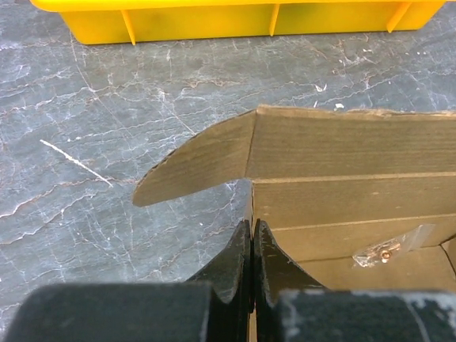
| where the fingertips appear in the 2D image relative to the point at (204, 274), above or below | Above |
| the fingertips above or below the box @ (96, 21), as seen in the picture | Below |
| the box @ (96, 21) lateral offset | Left by 12.6 centimeters |
